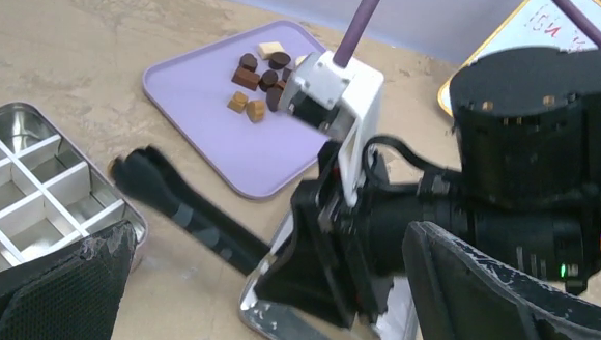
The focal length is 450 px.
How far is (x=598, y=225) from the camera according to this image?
20.5 centimetres

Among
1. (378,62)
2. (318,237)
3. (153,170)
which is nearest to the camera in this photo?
(318,237)

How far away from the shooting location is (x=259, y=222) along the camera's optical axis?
1.636ft

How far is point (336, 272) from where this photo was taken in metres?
0.261

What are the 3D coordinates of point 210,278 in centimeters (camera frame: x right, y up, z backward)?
(-8.8, -10.6, -44.2)

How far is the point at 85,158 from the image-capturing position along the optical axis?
395 mm

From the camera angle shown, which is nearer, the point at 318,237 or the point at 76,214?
the point at 318,237

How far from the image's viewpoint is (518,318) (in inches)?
3.31

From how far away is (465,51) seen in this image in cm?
87.8

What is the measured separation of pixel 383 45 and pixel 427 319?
0.744 meters

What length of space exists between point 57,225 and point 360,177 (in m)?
0.283

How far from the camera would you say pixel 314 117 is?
22.5 centimetres

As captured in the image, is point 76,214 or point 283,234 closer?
point 76,214

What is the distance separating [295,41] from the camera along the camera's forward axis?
27.71 inches

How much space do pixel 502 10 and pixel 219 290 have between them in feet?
2.347

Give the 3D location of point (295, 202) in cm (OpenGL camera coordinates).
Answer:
(-0.3, -1.7, -24.1)

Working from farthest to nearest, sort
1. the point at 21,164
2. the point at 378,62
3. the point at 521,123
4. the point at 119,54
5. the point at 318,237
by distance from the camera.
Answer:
1. the point at 378,62
2. the point at 119,54
3. the point at 21,164
4. the point at 318,237
5. the point at 521,123

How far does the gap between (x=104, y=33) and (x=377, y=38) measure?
48.1cm

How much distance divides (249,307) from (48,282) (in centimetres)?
35.7

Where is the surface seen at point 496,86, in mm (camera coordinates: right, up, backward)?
(82, 35, -185)

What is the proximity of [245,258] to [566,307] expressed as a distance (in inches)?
10.15

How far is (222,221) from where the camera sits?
1.053 ft

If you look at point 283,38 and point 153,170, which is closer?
point 153,170
